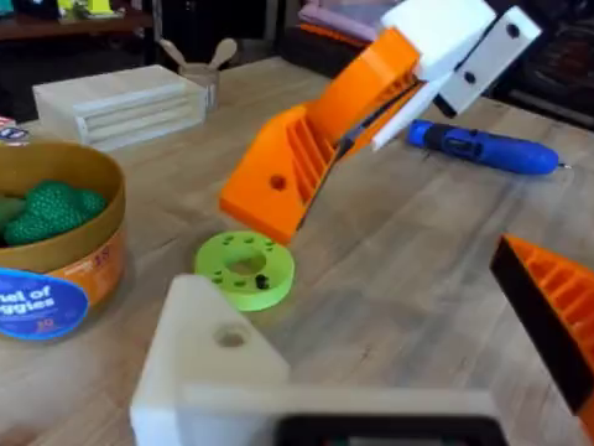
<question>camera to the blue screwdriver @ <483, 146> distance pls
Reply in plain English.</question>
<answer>That's 63.7 centimetres.</answer>
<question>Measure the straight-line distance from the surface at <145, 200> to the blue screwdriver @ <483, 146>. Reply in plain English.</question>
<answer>My estimate is 45.8 centimetres.</answer>
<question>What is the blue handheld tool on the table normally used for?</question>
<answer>Driving screws.</answer>
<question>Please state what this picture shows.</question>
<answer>The picture shows a wooden tabletop holding several objects, including a round container, a green ring and a blue tool, with orange and white gripper parts in the foreground.</answer>
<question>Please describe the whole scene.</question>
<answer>Orange and white mechanical parts extend over a light wooden table, on which a lime-green ring with holes lies near the middle. A round, brownish-yellow container holding green objects stands on the left, with a pale wooden box and a small holder of wooden utensils behind it. A blue tool lies towards the right, and the background is dark and cluttered.</answer>
